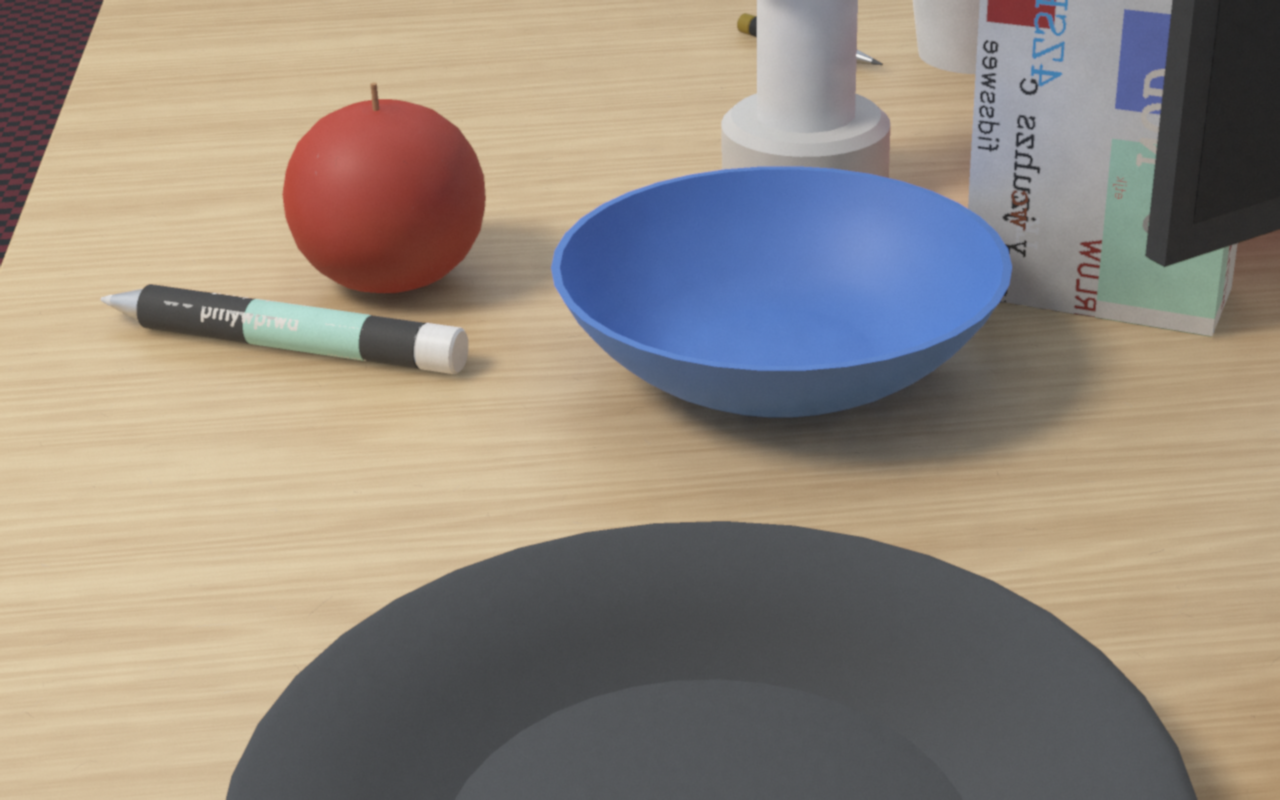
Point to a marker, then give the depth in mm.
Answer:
[296, 327], 730 mm

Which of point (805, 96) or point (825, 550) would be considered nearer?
point (825, 550)

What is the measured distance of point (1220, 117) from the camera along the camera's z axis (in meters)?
0.555

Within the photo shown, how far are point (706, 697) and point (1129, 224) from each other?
27.0cm

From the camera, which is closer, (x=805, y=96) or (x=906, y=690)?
(x=906, y=690)

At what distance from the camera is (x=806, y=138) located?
809 millimetres

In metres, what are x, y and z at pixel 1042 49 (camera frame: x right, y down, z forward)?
(0.140, -0.122, 0.703)

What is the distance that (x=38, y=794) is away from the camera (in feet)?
1.751

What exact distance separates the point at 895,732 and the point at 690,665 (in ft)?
0.201

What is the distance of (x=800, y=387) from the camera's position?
641 mm

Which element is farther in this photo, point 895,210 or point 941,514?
point 895,210

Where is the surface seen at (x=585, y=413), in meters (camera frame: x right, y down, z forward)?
(-0.019, 0.005, 0.696)

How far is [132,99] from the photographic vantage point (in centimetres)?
96.2

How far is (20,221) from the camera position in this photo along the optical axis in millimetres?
846

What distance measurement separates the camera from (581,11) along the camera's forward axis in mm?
1051

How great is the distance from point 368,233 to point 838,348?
0.175 metres

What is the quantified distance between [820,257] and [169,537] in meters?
0.267

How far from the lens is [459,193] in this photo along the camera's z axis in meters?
0.748
